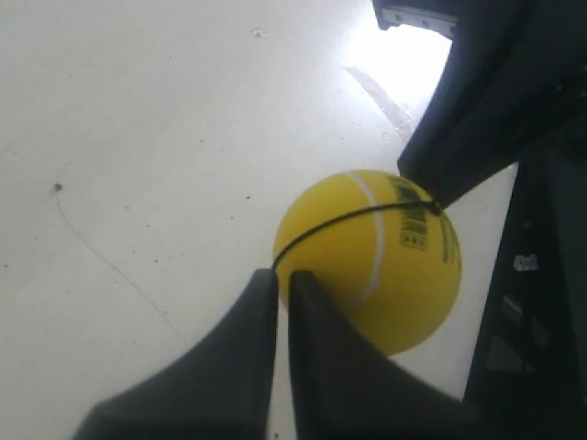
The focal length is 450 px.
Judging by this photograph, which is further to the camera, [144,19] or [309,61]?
[309,61]

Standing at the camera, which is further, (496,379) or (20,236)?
(496,379)

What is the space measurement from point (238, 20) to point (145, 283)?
8.01 inches

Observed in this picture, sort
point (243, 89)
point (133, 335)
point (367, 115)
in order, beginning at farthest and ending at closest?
point (367, 115) → point (243, 89) → point (133, 335)

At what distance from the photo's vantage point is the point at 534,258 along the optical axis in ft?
1.05

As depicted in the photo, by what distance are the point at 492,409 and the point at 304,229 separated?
0.19 metres

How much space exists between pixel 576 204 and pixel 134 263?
0.34 m

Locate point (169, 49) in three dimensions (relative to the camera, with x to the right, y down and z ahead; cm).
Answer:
(-7.2, -8.9, 26.7)

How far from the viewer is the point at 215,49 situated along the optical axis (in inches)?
11.25

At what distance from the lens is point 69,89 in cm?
22.2

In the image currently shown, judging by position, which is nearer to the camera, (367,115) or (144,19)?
(144,19)

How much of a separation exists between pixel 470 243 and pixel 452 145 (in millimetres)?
164

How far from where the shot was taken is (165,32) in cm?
27.4

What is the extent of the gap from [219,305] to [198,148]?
8.6 centimetres

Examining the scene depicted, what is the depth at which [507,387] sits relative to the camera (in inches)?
10.17

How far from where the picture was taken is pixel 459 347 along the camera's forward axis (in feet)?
0.80

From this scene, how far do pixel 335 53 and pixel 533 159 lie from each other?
182 millimetres

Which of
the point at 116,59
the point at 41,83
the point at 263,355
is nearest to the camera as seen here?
the point at 263,355

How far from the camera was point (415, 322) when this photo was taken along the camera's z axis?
0.412 feet

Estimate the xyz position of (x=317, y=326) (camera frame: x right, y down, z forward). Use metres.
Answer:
(0.005, 0.024, 0.086)

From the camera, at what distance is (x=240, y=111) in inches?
10.46

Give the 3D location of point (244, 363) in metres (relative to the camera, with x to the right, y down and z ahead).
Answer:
(-0.007, 0.026, 0.071)

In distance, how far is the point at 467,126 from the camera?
0.15m
